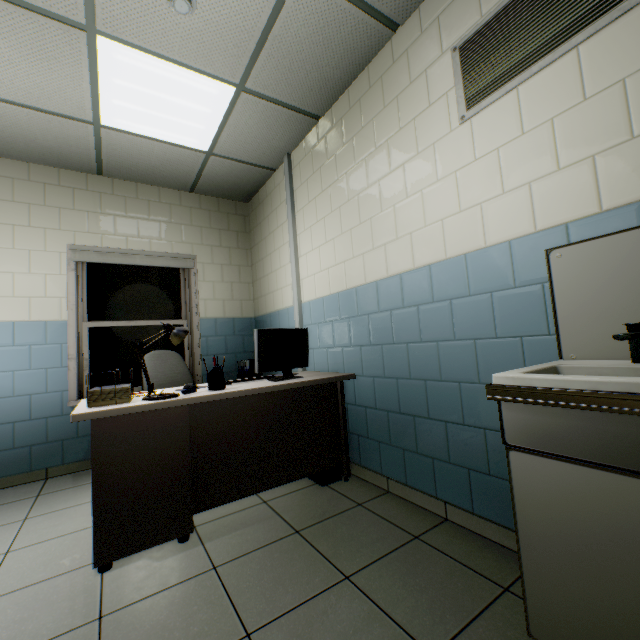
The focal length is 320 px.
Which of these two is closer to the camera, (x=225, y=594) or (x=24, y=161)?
(x=225, y=594)

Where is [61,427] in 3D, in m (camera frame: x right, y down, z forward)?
(-2.70, 1.12, 3.34)

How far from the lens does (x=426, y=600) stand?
139cm

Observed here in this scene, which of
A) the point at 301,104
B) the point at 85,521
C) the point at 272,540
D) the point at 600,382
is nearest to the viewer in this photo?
the point at 600,382

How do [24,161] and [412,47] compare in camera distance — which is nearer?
[412,47]

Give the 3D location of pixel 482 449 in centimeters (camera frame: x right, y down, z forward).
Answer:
(91, 73, 180)

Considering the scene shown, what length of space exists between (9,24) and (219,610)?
3.54m

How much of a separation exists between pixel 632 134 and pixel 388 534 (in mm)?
2240

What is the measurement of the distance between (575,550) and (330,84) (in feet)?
10.6

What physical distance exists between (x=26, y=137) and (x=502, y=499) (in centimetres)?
480

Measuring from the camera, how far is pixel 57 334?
3398mm

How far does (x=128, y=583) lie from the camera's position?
1630 mm

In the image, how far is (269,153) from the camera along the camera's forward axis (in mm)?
3557

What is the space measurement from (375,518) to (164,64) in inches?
139

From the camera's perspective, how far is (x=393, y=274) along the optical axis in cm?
234

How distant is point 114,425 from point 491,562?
2107mm

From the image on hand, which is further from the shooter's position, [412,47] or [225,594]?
[412,47]

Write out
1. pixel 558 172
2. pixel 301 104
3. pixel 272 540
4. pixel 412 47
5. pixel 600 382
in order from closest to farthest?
pixel 600 382
pixel 558 172
pixel 272 540
pixel 412 47
pixel 301 104

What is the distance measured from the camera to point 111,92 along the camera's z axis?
2.59 m

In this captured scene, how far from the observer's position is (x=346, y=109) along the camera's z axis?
2.75m

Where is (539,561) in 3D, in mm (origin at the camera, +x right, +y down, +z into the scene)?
(719, 791, 1048)

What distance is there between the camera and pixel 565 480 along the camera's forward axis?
3.22 ft

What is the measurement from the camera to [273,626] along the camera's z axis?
4.31ft
